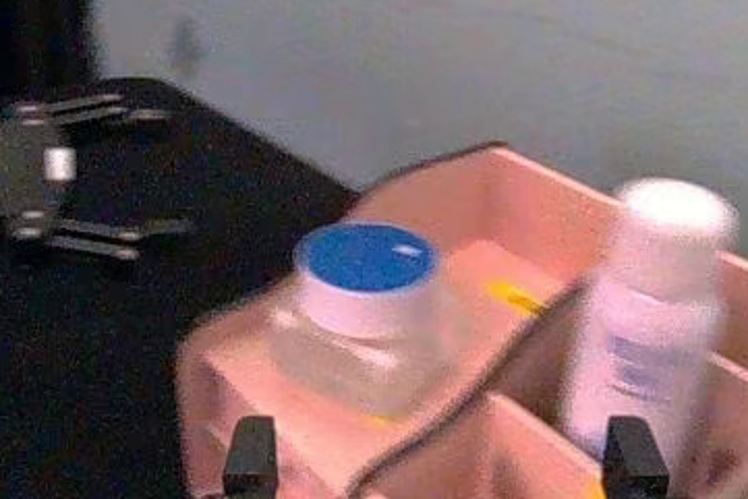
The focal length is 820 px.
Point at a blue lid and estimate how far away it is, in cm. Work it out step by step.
Location: (374, 257)
Edges: (295, 258), (436, 258)
Size in pixels = 436 − 295 = 141 px
Real size ≈ 5.4 cm
Depth = focal length × real size ÷ size in pixels = 820 × 5.4 ÷ 141 = 31.4 cm
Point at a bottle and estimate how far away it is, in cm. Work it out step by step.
Location: (653, 313)
Edges: (583, 305), (718, 338)
Size in pixels = √((718 − 583)² + (338 − 305)²) = 139 px
Real size ≈ 4.3 cm
Depth = focal length × real size ÷ size in pixels = 820 × 4.3 ÷ 139 = 25.4 cm
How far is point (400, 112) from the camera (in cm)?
62.2
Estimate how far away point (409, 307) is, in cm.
29.9
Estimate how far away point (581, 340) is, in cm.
27.9
